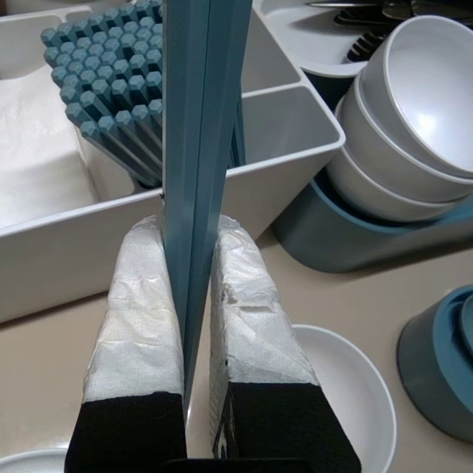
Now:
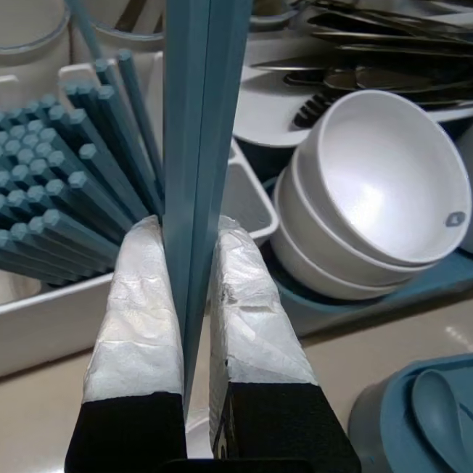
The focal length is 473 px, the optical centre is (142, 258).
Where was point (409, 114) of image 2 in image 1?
[467, 40]
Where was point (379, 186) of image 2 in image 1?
[433, 113]
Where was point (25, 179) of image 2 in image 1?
[142, 67]
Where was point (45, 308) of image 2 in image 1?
[135, 211]
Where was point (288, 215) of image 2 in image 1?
[350, 135]
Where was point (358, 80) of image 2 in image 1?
[414, 11]
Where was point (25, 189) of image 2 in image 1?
[143, 75]
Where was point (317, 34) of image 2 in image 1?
out of view
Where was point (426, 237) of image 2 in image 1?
out of view
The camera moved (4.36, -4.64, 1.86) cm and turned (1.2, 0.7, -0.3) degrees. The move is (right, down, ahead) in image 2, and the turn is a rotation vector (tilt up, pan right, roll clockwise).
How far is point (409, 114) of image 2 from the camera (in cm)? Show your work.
In image 1: (467, 40)
Lens distortion: small
With the camera's turn undone = (467, 40) rotated by (-1.2, -0.7, 0.3) degrees = (457, 55)
Disparity in y = 55 - 114 = -59 px
Pixels from centre = 55 - 258 = -203 px
Depth = (focal length × move down - pixels from centre × move ahead) / disparity = (473 × (-4.64) - (-203) × 1.86) / (-59) = (-2194.72 - (-377.58)) / (-59) = -1817.14 / (-59) = 30.8 cm
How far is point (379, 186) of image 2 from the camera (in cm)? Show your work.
In image 1: (433, 113)
Lens distortion: small
With the camera's turn undone = (433, 113) rotated by (-1.2, -0.7, 0.3) degrees = (424, 126)
Disparity in y = 126 - 186 = -60 px
Pixels from centre = 126 - 258 = -132 px
Depth = (focal length × move down - pixels from centre × move ahead) / disparity = (473 × (-4.64) - (-132) × 1.86) / (-60) = (-2194.72 - (-245.52)) / (-60) = -1949.2 / (-60) = 32.5 cm
